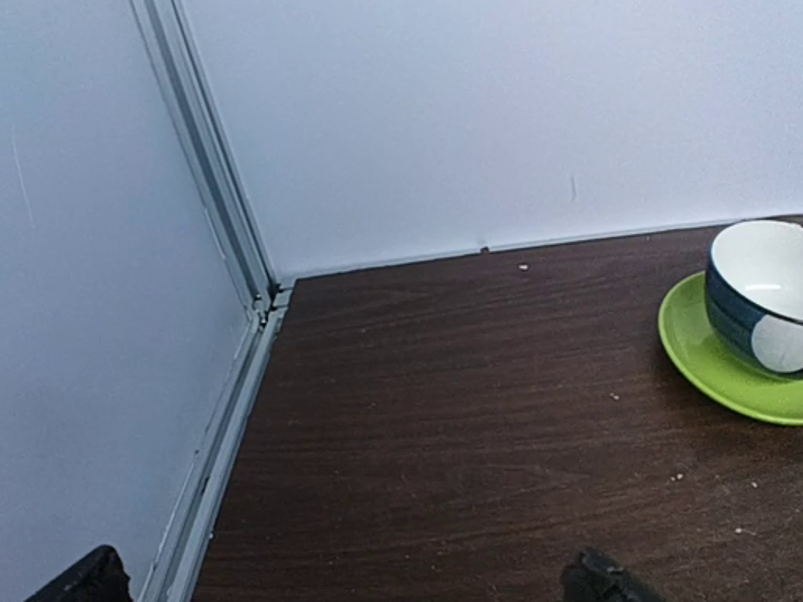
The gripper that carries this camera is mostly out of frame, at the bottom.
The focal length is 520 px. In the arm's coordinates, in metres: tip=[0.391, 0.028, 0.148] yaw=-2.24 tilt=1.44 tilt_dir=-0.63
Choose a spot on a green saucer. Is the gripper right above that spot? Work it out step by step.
Green saucer: at (772, 400)
Where the gripper would land: below the picture
Gap right in the picture ≈ 0.219 m
Gap up in the picture ≈ 0.117 m
Picture right, in the arm's axes = (cos(yaw), sin(yaw)) = (cos(-2.24), sin(-2.24)) = (-0.620, -0.784)
Picture up, in the arm's axes = (-sin(yaw), cos(yaw)) = (0.784, -0.620)
Move = gap right × picture right + gap up × picture up = 0.219 × (-0.620, -0.784) + 0.117 × (0.784, -0.620) = (-0.044, -0.244) m
New position = tip + move = (0.391, 0.028) + (-0.044, -0.244) = (0.347, -0.216) m
Length of the move = √((-0.044)² + (-0.244)²) = 0.248 m
Lined up (within 0.02 m)? 0.248 ≥ 0.02, so no
